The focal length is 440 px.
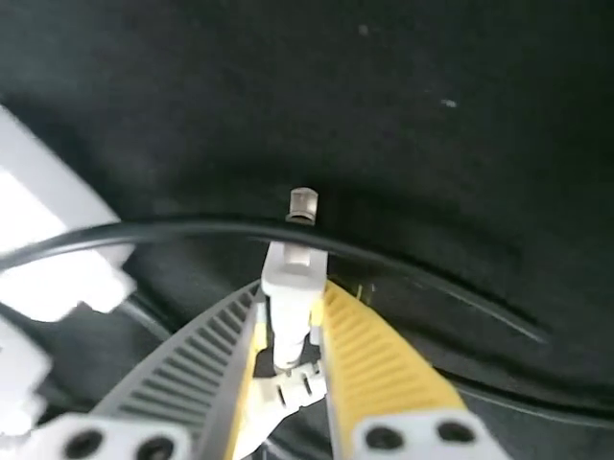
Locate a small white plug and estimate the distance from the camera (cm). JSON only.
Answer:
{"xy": [291, 270], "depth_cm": 10.3}

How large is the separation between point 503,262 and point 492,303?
13 mm

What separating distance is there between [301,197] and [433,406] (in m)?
0.054

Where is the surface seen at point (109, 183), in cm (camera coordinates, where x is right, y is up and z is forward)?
(-4.7, 1.0, 11.1)

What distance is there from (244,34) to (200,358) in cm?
7.1

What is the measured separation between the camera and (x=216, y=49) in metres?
0.097

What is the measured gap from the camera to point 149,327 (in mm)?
127

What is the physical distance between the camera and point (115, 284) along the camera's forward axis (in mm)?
112

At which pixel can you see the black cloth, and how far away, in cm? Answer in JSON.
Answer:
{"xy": [432, 115], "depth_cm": 10.0}

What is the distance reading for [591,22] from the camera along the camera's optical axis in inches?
3.59

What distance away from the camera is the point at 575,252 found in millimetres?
113

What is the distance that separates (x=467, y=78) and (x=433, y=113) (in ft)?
0.033

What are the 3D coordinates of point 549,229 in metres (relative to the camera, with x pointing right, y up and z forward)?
(0.064, -0.001, 0.110)

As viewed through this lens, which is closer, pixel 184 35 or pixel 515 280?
pixel 184 35

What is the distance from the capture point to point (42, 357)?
0.134 metres

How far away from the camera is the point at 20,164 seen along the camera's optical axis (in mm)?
100

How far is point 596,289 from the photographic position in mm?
117

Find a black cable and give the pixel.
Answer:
[173,230]

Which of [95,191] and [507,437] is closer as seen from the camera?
[95,191]

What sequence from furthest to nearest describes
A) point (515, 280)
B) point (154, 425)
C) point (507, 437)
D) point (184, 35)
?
point (507, 437) > point (515, 280) > point (184, 35) > point (154, 425)
